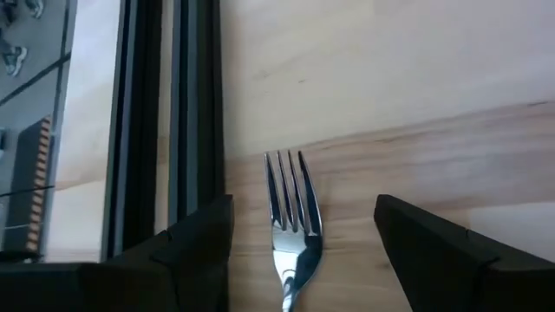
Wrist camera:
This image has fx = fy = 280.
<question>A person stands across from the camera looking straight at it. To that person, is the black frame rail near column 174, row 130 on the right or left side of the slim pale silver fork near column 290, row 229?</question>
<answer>Right</answer>
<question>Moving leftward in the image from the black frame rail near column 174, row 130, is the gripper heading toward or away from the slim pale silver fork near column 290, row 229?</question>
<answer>Away from</answer>
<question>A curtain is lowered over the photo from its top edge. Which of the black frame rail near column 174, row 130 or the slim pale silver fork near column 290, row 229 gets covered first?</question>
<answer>The black frame rail</answer>
